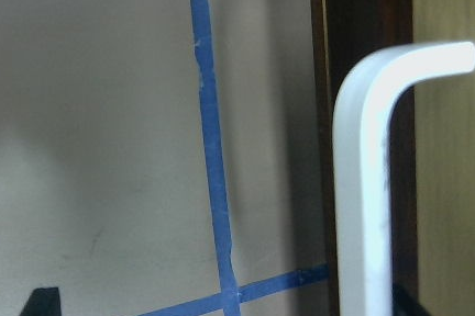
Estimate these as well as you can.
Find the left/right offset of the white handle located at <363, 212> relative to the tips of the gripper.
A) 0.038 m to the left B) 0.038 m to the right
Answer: B
